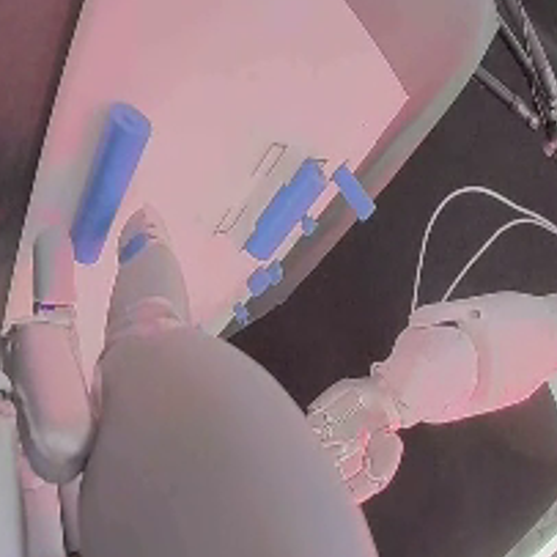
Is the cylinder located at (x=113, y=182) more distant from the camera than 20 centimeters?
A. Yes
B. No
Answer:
B
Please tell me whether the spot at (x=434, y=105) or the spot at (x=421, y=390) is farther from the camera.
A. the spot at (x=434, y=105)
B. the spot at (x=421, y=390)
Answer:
A
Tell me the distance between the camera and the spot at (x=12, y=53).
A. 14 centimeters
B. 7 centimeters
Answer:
B
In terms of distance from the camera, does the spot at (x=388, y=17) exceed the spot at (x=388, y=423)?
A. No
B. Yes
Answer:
A
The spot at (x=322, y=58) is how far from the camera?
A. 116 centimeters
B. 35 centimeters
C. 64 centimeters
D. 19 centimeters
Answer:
D
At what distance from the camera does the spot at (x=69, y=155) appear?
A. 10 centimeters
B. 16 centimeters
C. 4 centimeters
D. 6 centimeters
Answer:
A
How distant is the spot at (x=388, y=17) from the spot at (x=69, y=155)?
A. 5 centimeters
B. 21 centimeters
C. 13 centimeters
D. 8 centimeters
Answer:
B
